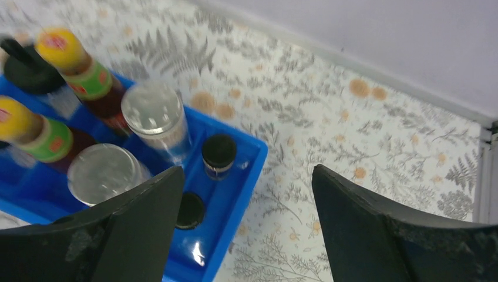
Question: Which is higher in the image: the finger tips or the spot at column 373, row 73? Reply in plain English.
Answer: The spot at column 373, row 73 is higher in the image.

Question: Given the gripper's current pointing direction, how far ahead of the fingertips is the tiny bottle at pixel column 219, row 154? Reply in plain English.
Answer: Projected onto the approach axis, the distance from the fingertips to the tiny bottle at pixel column 219, row 154 comes to 9.8 cm.

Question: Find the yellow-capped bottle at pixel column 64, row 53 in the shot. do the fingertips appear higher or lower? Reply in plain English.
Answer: In the shot, the fingertips appear lower than the yellow-capped bottle at pixel column 64, row 53.

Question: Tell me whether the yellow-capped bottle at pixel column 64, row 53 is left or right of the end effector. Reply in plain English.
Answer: From the hand's current position, the yellow-capped bottle at pixel column 64, row 53 is to the left.

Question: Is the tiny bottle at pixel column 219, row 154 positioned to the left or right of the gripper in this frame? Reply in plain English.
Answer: In the photo, the tiny bottle at pixel column 219, row 154 is found to the left of the gripper.

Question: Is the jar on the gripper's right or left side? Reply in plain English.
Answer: The jar lies to the gripper's left.

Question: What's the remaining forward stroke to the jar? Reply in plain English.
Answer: The forward offset of the jar from the gripper's fingertips along the tool axis is 10.2 cm.

